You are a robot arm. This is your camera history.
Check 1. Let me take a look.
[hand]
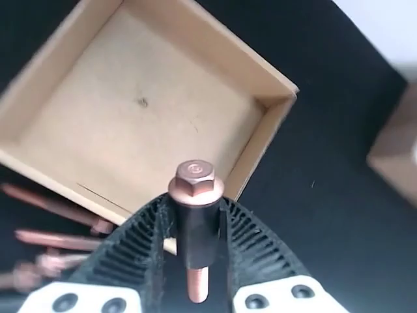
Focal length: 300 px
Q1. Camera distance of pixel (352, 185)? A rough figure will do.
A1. 306 mm

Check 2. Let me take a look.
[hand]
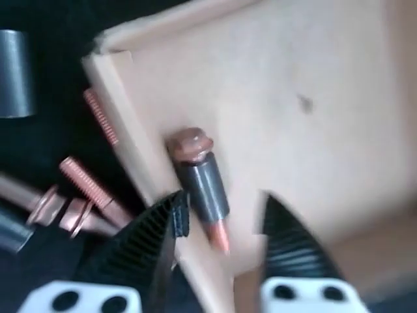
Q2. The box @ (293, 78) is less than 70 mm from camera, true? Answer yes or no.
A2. no

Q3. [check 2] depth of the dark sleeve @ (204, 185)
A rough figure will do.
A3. 158 mm

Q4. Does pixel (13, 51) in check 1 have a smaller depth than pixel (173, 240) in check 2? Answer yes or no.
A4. no

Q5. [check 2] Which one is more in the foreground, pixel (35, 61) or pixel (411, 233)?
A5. pixel (35, 61)

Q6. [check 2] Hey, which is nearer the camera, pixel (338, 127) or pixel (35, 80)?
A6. pixel (35, 80)

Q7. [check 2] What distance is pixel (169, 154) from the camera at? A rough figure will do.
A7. 160 mm

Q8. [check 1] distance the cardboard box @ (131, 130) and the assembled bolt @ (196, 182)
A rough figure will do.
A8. 135 mm

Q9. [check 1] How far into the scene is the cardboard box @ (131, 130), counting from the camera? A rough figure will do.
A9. 237 mm

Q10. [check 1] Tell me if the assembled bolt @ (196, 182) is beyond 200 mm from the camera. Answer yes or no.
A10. no

